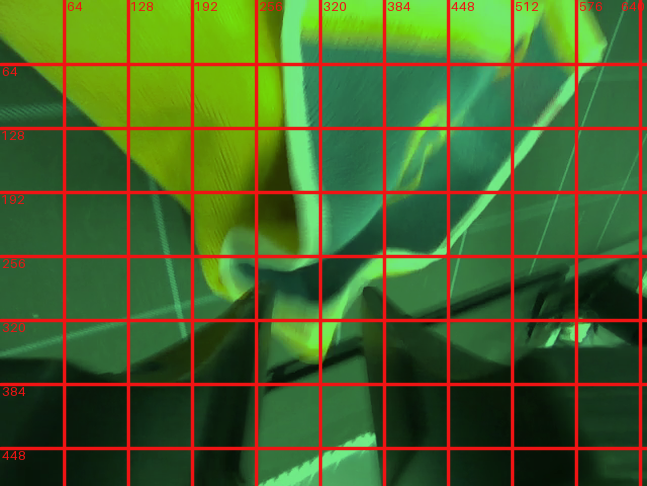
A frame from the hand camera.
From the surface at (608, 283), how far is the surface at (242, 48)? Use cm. They're about 45.7 cm apart.
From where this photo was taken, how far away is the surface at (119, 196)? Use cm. The depth is 17.7 cm.
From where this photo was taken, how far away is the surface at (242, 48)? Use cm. It's about 15.7 cm away.
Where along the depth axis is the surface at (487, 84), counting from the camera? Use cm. The camera is 23.3 cm from the surface at (487, 84).
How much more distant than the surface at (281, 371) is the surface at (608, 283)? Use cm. By about 14.8 cm.
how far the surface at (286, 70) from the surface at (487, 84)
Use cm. ~13.2 cm
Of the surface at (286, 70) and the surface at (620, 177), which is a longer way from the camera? It would be the surface at (620, 177).
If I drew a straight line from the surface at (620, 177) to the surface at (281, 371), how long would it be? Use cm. It comes to 36.3 cm.
